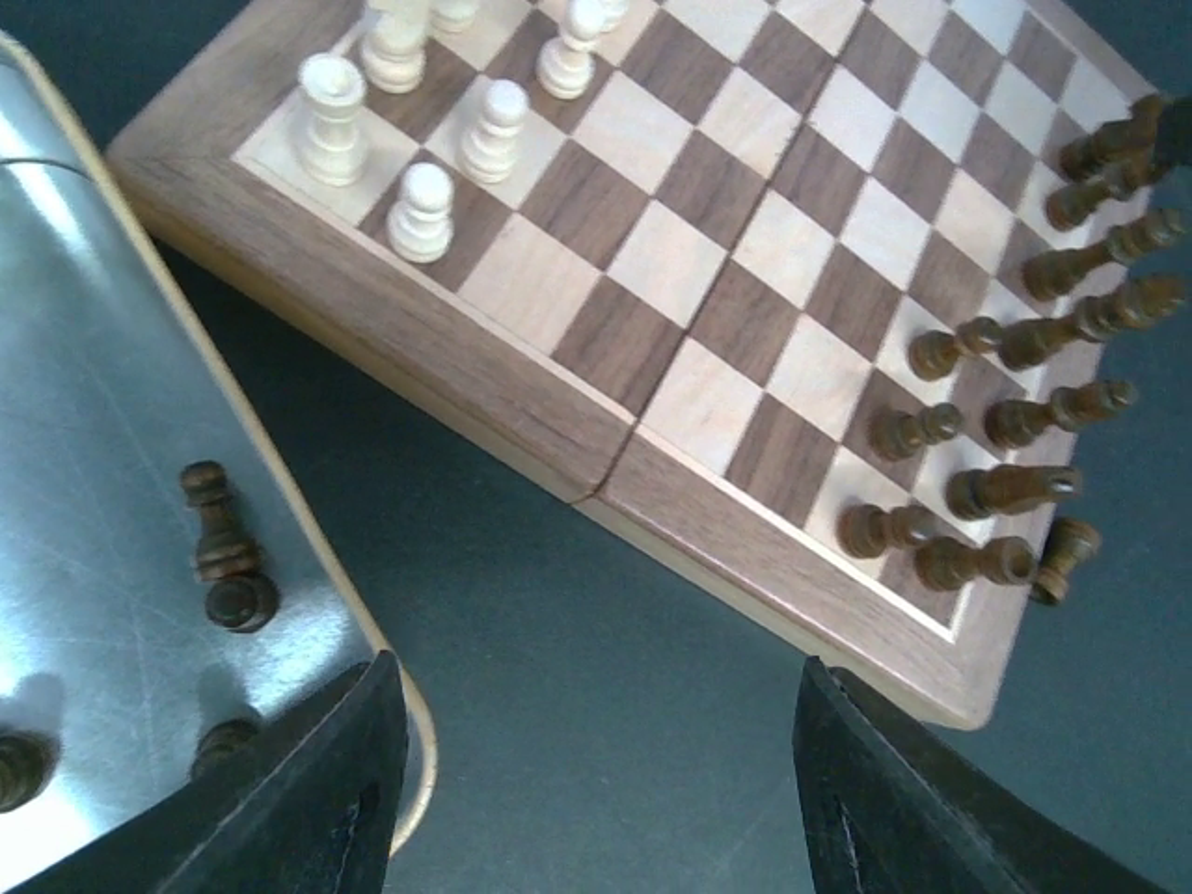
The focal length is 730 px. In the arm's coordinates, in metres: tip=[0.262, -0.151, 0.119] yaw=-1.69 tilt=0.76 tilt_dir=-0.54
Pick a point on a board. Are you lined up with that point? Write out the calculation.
Board: pixel (667, 321)
Where the gripper would land if lowered vertically: (456, 661)
Error right in the image ≈ 0.050 m
Error up in the image ≈ 0.095 m
Image right, in the arm's axes = (cos(yaw), sin(yaw)) = (cos(-1.69), sin(-1.69)) = (-0.119, -0.993)
Image up, in the arm's axes = (-sin(yaw), cos(yaw)) = (0.993, -0.119)
Move = error right * image right + error up * image up = 0.050 * (-0.119, -0.993) + 0.095 * (0.993, -0.119) = (0.088, -0.061) m
Goal = tip + move = (0.262, -0.151) + (0.088, -0.061) = (0.350, -0.212) m
Distance to move = sqrt(0.088^2 + (-0.061)^2) = 0.107 m
Lined up (within 0.02 m)? 0.107 >= 0.02, so no
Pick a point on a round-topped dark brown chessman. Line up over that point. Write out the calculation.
Round-topped dark brown chessman: pixel (1073, 541)
Where the gripper would land if lowered vertically: (456, 661)
Error right in the image ≈ 0.217 m
Error up in the image ≈ 0.040 m
Image right, in the arm's axes = (cos(yaw), sin(yaw)) = (cos(-1.69), sin(-1.69)) = (-0.119, -0.993)
Image up, in the arm's axes = (-sin(yaw), cos(yaw)) = (0.993, -0.119)
Move = error right * image right + error up * image up = 0.217 * (-0.119, -0.993) + 0.040 * (0.993, -0.119) = (0.014, -0.220) m
Goal = tip + move = (0.262, -0.151) + (0.014, -0.220) = (0.276, -0.371) m
Distance to move = sqrt(0.014^2 + (-0.220)^2) = 0.220 m
Lined up to begin with (within 0.02 m)? 0.220 >= 0.02, so no
